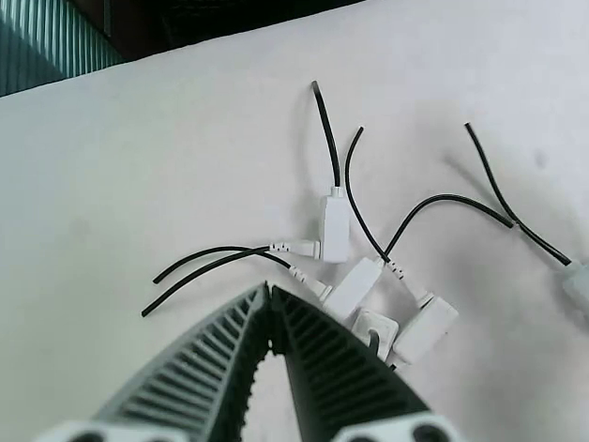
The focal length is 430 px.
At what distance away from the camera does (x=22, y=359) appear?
13.27 inches

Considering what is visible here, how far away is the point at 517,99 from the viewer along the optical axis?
0.343 m

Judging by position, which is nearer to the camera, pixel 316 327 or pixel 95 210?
pixel 316 327

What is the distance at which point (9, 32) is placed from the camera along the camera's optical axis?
0.645m

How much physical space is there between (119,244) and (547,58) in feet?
1.250

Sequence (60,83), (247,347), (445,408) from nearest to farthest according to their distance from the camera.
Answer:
1. (247,347)
2. (445,408)
3. (60,83)

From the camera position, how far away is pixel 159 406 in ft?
0.283

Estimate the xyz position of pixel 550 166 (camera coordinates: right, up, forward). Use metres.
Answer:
(0.190, 0.041, 0.323)

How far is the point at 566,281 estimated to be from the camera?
30.0cm

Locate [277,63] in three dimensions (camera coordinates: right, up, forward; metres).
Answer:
(-0.016, 0.141, 0.381)

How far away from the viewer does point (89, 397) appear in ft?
1.063

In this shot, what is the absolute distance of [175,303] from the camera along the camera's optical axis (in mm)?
331

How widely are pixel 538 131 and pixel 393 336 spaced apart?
0.634 feet

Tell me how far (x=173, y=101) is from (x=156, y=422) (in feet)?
1.127

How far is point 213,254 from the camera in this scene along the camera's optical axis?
337 mm

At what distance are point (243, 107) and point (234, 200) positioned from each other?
0.283 feet

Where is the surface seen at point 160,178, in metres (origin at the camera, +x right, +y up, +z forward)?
(-0.114, 0.036, 0.361)

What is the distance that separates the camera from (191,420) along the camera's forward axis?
0.083 meters

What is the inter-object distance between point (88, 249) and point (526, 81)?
0.382m

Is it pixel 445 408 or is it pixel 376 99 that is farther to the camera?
pixel 376 99

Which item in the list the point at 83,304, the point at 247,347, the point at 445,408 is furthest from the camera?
the point at 83,304

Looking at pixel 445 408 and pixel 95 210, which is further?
pixel 95 210

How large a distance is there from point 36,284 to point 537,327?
0.384m
